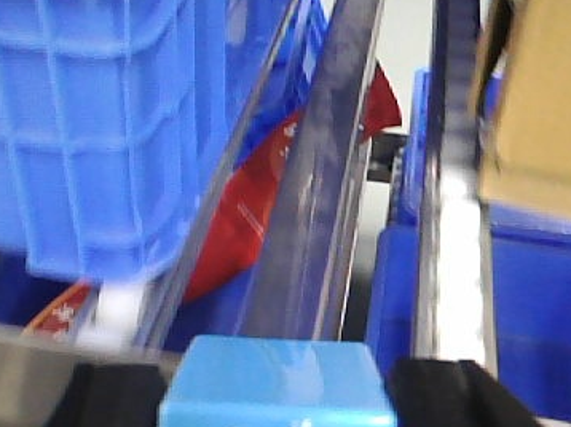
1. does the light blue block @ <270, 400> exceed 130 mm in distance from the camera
no
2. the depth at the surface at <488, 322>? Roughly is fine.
415 mm, roughly.
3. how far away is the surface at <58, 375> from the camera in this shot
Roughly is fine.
It's roughly 376 mm from the lens.
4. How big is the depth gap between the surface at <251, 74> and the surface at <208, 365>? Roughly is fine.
The surface at <251, 74> sits 490 mm further back.
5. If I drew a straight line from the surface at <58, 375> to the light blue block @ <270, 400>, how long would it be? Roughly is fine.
Best guess: 302 mm.
